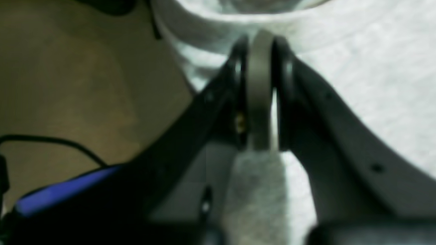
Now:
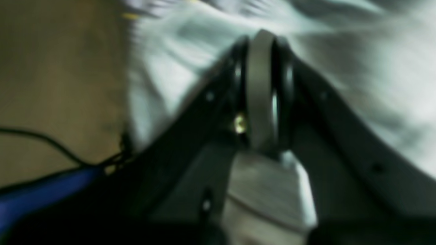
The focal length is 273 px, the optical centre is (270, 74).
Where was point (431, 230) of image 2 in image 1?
on the gripper
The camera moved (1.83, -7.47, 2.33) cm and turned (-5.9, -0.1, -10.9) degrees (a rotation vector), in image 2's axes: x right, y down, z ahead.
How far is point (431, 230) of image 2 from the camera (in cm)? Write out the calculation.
Match in image 1: it moves with the camera, so can't triangulate
Estimated depth ≈ 3.9 cm
